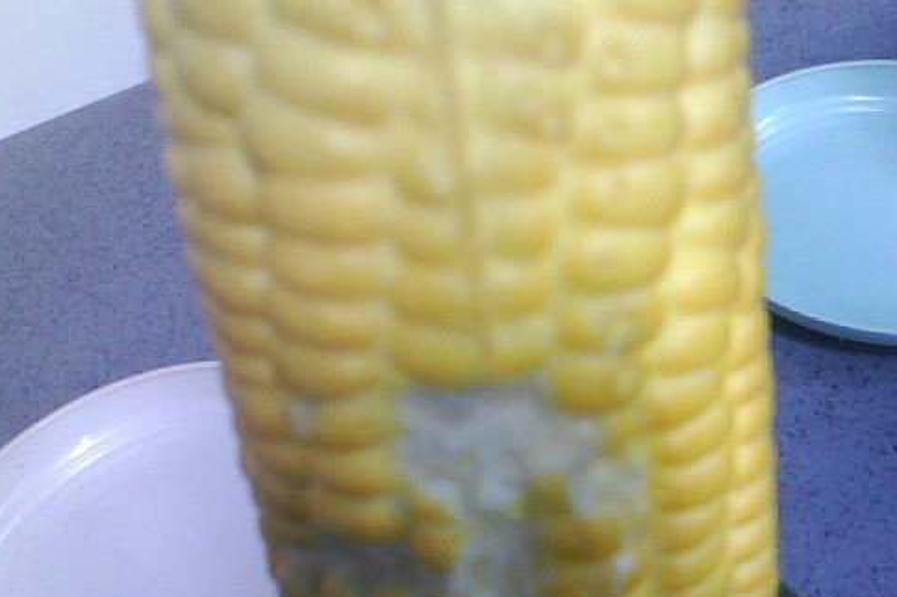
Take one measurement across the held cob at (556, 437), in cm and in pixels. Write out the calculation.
True size ~ 4.6 cm
Edge pixels: (243, 457), (769, 425)
Size in pixels = sqrt((769 - 243)**2 + (457 - 425)**2) = 527 px
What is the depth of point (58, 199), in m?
0.52
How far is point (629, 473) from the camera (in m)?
0.07
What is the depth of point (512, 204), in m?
0.06
